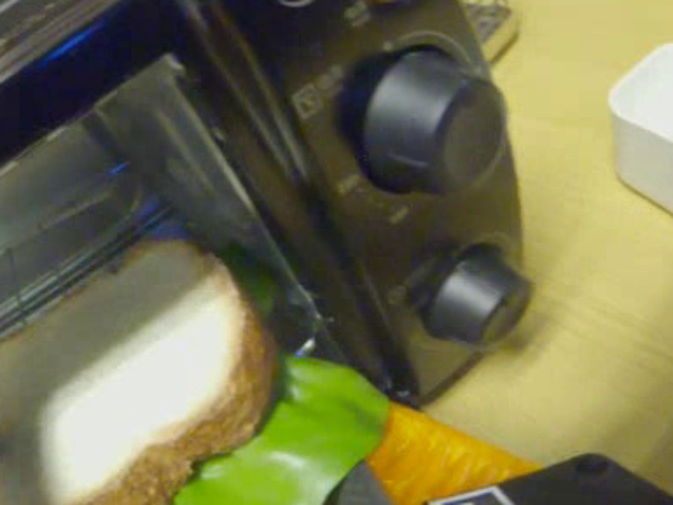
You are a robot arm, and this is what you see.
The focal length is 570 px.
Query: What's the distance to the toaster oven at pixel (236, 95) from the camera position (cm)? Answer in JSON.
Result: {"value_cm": 9.5}
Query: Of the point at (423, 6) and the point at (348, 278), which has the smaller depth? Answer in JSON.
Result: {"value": "point at (423, 6)"}
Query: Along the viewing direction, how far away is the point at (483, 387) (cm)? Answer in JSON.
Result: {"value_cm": 21.5}
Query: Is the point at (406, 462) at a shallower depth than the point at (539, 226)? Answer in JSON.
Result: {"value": true}
